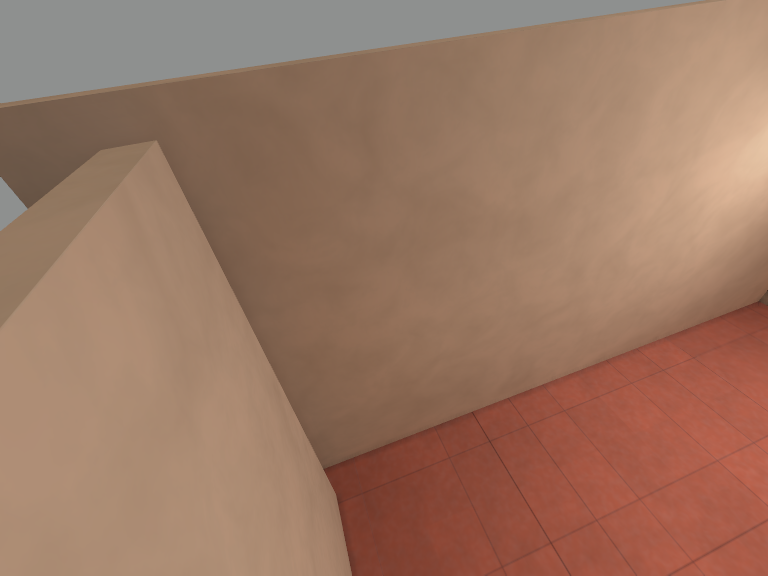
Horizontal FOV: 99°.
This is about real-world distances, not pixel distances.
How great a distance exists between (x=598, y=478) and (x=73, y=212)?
2.990 metres

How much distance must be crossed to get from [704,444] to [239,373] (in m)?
3.182

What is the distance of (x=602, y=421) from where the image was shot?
8.424 ft

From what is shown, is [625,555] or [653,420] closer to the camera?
[625,555]

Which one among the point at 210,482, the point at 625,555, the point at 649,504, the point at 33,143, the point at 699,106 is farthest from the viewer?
the point at 649,504

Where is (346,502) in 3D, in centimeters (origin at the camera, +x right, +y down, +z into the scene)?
(-26.2, 149.8, 231.0)

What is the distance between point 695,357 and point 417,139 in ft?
10.886

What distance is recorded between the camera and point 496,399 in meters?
2.746

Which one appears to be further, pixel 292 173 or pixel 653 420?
pixel 653 420

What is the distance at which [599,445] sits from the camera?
95.86 inches

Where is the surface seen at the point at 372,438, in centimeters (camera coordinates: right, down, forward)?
(-8.6, 112.2, 246.6)

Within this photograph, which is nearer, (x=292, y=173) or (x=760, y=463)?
(x=292, y=173)

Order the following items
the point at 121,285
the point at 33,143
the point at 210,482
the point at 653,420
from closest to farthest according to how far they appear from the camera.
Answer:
1. the point at 121,285
2. the point at 210,482
3. the point at 33,143
4. the point at 653,420

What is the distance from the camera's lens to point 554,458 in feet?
7.864

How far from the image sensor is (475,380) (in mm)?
2455

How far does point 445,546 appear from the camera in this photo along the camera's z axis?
81.37 inches

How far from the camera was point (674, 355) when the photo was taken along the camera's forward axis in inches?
116.34

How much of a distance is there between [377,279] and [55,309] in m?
1.273

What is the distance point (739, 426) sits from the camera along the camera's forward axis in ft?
8.009

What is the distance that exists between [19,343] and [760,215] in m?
3.743

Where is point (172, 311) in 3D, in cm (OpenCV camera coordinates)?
(-41.8, 4.6, 65.3)

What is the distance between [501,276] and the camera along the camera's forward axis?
1872 mm

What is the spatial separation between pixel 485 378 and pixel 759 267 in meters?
2.689
